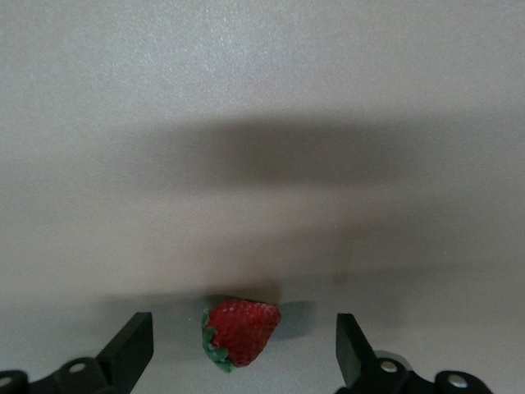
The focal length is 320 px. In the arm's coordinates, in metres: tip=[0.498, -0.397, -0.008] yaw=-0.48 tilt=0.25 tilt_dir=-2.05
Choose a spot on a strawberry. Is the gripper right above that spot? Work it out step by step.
Strawberry: pixel (240, 332)
Going straight down, the gripper lands at: (245, 320)
Offset right in the picture ~ 0.000 m
Offset up in the picture ~ 0.011 m, ignoring height (the point only appears below the landing spot because of the viewpoint)
Picture right, in the arm's axes = (cos(yaw), sin(yaw)) = (cos(-0.48), sin(-0.48)) = (0.887, -0.462)
Picture up, in the arm's axes = (-sin(yaw), cos(yaw)) = (0.462, 0.887)
Move = offset right * picture right + offset up * picture up = 0.000 * (0.887, -0.462) + 0.011 * (0.462, 0.887) = (0.005, 0.010) m
Goal = tip + move = (0.498, -0.397) + (0.005, 0.010) = (0.503, -0.387) m
Distance to move = sqrt(0.005**2 + 0.010**2) = 0.011 m
Lined up (within 0.02 m)? 0.011 < 0.02, so yes
